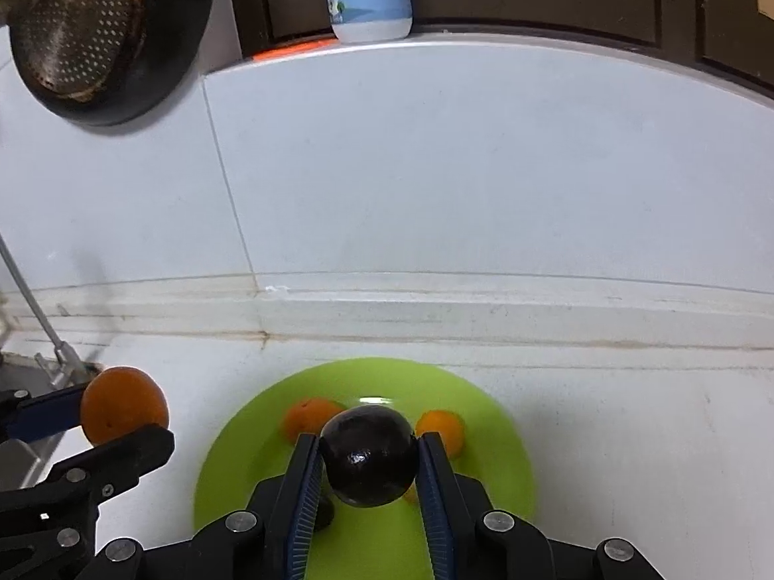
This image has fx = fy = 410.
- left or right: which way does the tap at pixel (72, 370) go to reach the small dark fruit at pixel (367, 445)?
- Right.
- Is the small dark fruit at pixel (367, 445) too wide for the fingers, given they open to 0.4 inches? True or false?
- True.
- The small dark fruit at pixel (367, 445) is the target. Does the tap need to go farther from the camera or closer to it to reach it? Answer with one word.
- Closer.
